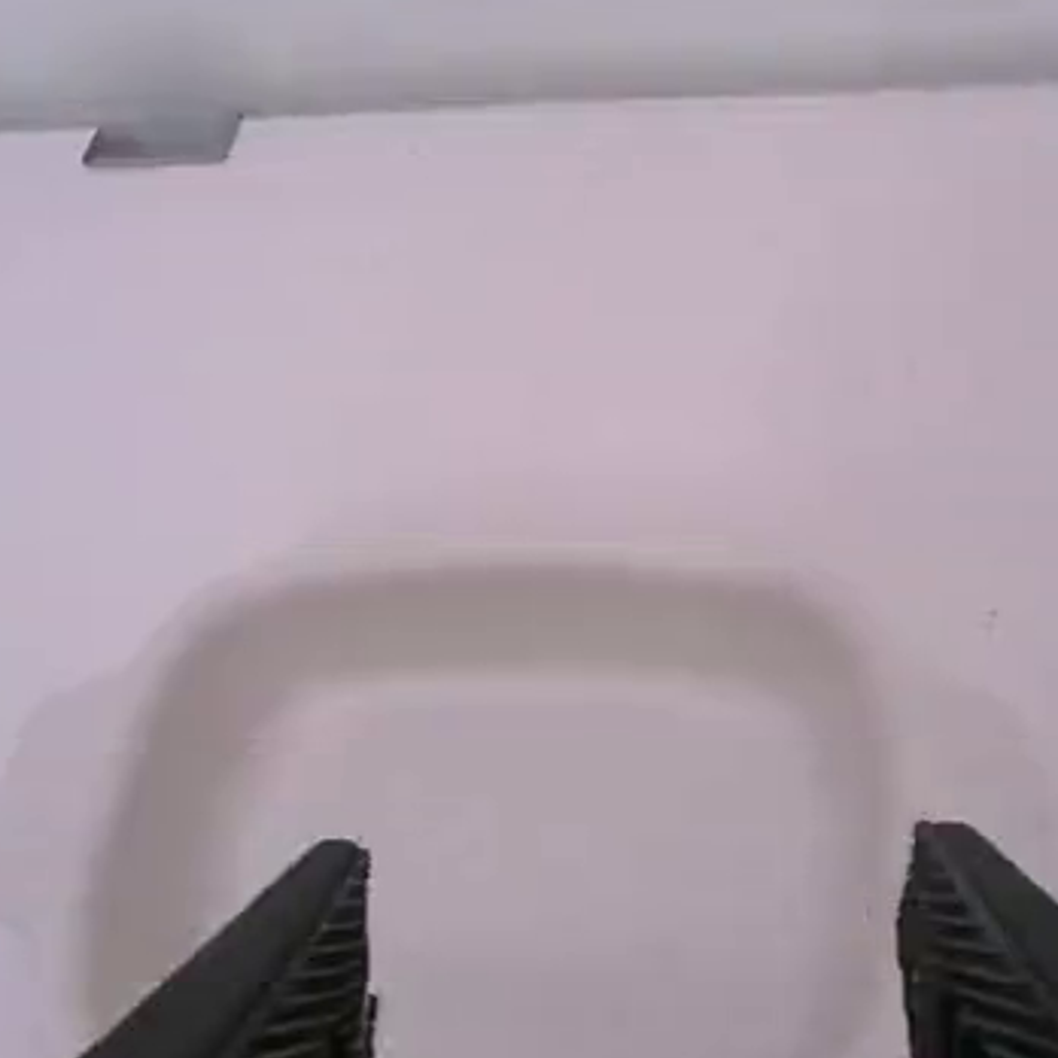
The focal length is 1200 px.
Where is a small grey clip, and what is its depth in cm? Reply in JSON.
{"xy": [162, 144], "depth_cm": 52.4}
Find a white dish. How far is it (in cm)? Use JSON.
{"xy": [484, 828], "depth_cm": 30.8}
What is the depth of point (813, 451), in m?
0.38
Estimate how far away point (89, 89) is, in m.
0.53
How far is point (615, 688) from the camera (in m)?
0.33
